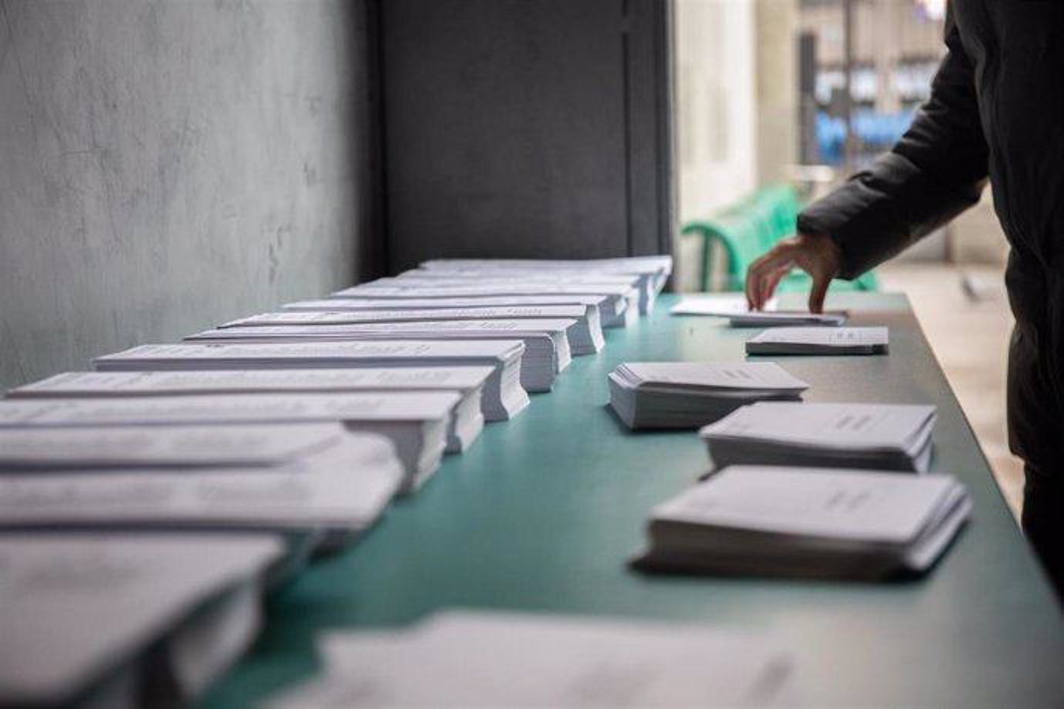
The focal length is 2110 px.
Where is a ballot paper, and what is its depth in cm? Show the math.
Location: (267, 381)
Endpoints: (8, 395), (489, 376)
Span in the image = √((489 - 8)² + (395 - 376)²) = 481 px
True span ≈ 28.9 cm
Depth = focal length × true span / span in the image = 2110 × 28.9 / 481 = 126.8 cm
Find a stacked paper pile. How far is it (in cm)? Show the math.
Location: (343, 356)
Endpoints: (96, 359), (518, 369)
Span in the image = √((518 - 96)² + (369 - 359)²) = 422 px
True span ≈ 27.1 cm
Depth = focal length × true span / span in the image = 2110 × 27.1 / 422 = 135.5 cm
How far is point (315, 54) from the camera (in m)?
1.873
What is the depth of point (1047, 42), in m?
1.469
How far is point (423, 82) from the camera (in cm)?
202.6
